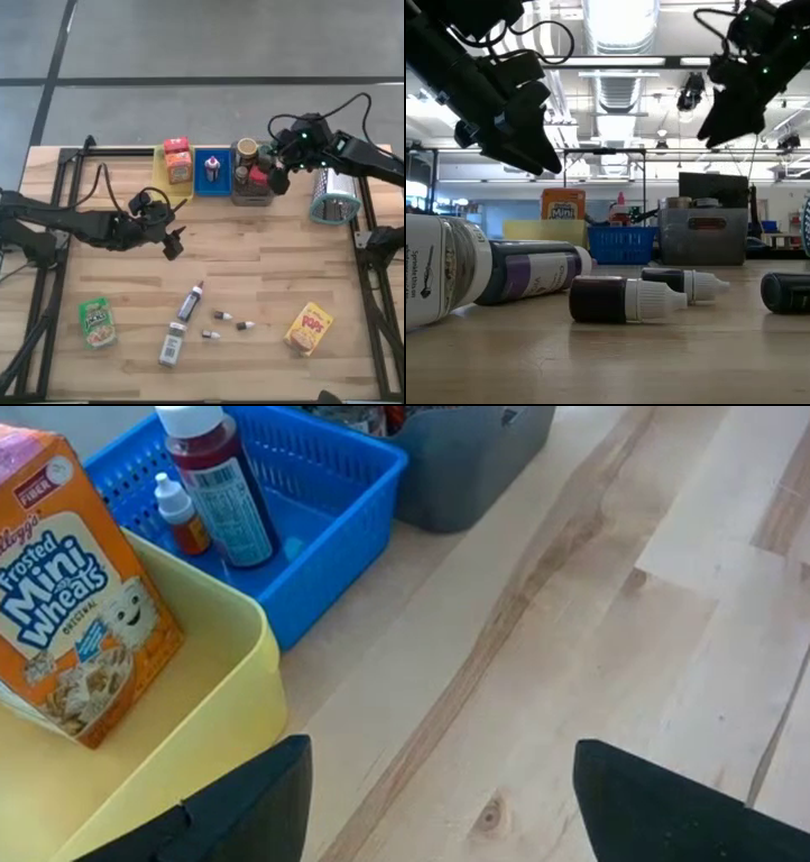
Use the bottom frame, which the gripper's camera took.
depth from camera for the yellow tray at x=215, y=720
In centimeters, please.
19.2cm
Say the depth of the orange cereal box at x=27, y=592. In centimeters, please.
19.5cm
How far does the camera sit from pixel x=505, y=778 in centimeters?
22.8cm
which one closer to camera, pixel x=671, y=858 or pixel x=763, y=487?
pixel x=671, y=858
